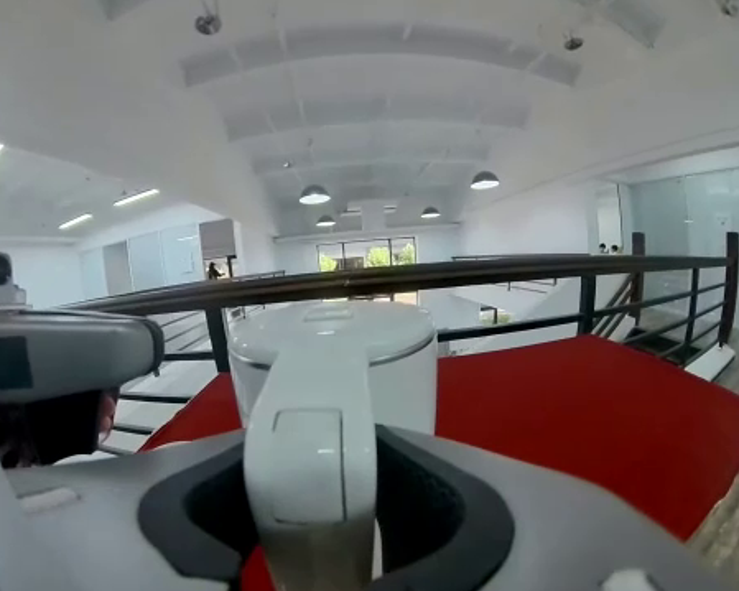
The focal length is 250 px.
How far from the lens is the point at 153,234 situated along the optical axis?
4.28 m

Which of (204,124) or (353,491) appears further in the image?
(204,124)

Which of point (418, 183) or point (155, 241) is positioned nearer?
point (155, 241)

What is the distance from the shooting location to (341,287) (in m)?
0.73

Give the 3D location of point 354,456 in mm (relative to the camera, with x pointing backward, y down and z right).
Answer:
(-68, 49, -3)

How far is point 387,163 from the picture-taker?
532.6 cm

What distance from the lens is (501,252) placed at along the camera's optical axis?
5.49 m

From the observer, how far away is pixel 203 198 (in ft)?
9.99

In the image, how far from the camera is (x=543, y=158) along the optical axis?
363.9 cm

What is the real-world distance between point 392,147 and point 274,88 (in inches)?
104.32

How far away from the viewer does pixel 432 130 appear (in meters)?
4.15

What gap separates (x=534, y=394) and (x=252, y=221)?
563.4 centimetres

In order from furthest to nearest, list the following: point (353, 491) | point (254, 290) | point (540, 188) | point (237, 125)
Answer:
point (540, 188), point (237, 125), point (254, 290), point (353, 491)

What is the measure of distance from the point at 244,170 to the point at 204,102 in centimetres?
170.1

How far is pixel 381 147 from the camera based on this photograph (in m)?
4.63

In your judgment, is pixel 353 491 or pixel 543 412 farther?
pixel 543 412

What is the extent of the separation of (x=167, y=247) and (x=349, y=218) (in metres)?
4.79

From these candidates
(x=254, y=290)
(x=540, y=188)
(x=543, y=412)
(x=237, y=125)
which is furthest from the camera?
(x=540, y=188)

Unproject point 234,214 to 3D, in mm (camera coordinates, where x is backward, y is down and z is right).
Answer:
(-4089, -1542, -2472)

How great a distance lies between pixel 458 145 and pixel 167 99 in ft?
16.55

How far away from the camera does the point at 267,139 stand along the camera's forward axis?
12.419ft

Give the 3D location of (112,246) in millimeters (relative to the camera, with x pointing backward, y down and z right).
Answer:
(-4104, -1305, -6159)

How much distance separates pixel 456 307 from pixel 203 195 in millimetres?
7357
